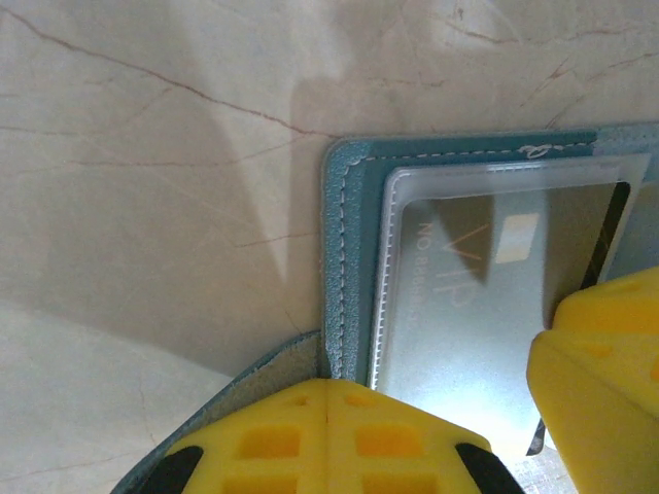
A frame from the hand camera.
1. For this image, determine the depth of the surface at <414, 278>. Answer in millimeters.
84 millimeters.
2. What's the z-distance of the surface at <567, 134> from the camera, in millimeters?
82 millimeters.
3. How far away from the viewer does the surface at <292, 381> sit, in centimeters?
8.8 centimeters.
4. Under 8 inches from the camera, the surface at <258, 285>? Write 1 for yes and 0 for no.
1
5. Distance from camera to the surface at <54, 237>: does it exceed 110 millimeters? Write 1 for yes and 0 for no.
0
